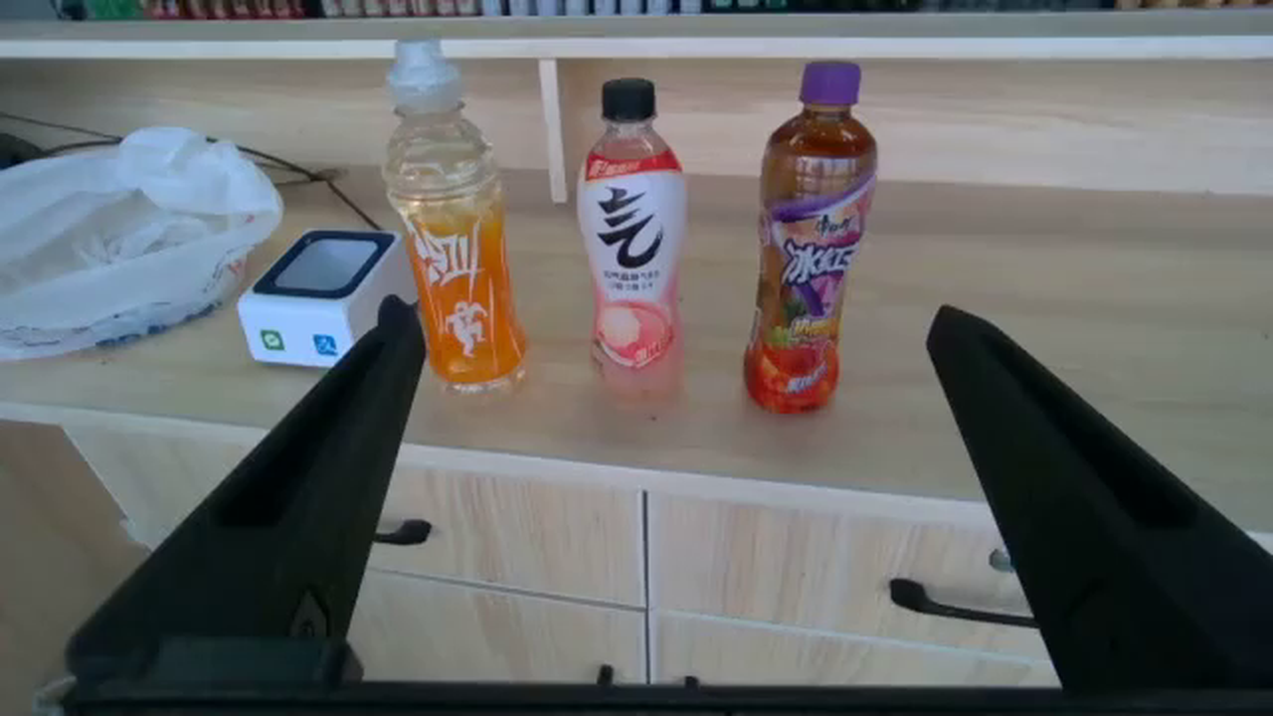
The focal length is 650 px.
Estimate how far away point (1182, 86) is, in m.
0.625
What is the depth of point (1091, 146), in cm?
68.0
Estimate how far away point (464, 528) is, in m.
0.460
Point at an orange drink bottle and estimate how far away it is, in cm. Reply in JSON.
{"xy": [456, 227], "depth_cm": 37.2}
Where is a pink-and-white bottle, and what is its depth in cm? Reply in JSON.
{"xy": [631, 243], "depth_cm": 35.0}
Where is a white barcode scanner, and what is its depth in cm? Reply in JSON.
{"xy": [319, 299], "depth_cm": 46.4}
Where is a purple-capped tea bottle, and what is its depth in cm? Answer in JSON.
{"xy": [814, 243], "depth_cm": 33.1}
